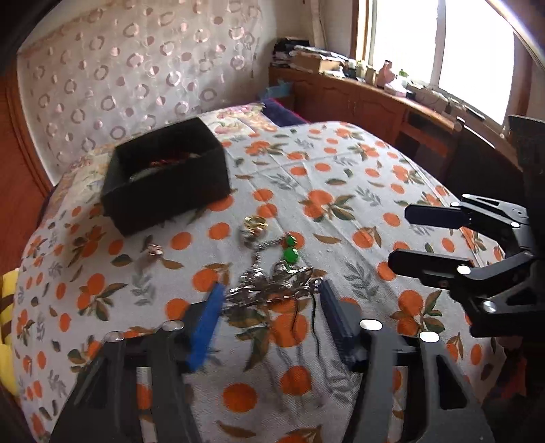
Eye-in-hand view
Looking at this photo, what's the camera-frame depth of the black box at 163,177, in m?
0.162 m
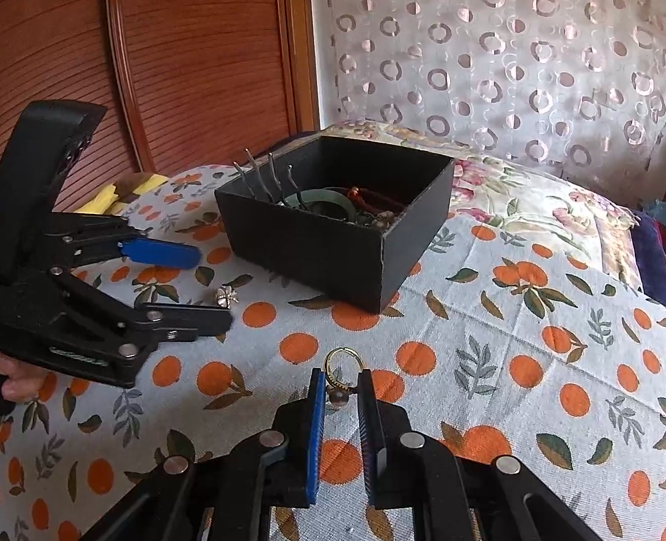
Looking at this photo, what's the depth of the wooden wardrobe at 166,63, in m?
0.684 m
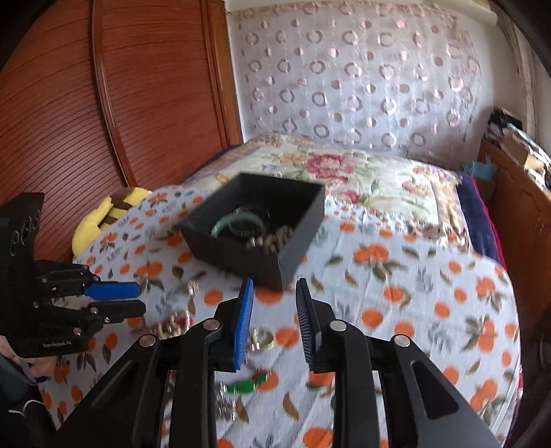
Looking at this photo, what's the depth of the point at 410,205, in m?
0.720 m
